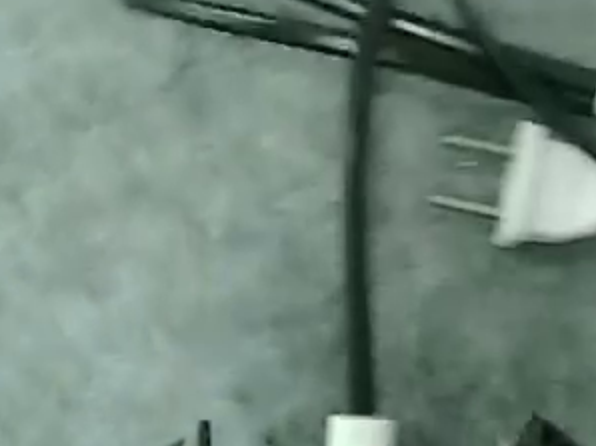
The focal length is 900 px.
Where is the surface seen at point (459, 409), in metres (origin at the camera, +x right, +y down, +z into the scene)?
(0.032, 0.037, 0.179)

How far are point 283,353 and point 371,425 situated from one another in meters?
0.030

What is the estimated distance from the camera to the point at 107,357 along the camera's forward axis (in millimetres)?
188

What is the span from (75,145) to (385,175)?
2.71 inches

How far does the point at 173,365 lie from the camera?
0.187 m

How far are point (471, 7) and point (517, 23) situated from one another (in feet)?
0.035

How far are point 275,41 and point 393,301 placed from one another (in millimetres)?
65

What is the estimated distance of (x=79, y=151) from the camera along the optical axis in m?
0.202

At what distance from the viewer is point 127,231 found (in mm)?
196

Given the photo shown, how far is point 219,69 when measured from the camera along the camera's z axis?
0.205 metres

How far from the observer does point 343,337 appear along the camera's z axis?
0.186m

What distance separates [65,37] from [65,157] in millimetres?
29

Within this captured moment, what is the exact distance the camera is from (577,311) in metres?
0.184

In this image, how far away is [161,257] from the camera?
19.4cm

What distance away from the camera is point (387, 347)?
184mm

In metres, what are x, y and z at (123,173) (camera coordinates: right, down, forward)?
(-0.038, -0.011, 0.200)

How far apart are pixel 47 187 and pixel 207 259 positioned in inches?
1.56

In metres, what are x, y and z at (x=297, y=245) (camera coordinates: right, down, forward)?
(0.000, 0.005, 0.192)
